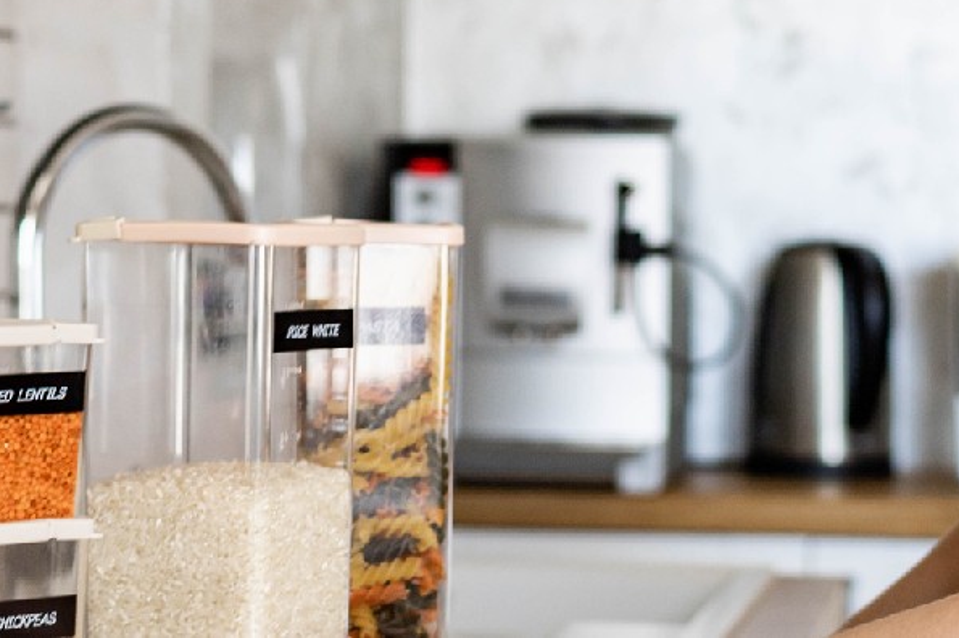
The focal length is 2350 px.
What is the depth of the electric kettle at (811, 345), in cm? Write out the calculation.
Opposite edges: (821, 241), (818, 476)
Actual size ≈ 29.8 cm
Apparent size = √((821 - 818)² + (476 - 241)²) = 235 px
Depth = focal length · actual size / apparent size = 2350 · 29.8 / 235 = 298.0 cm
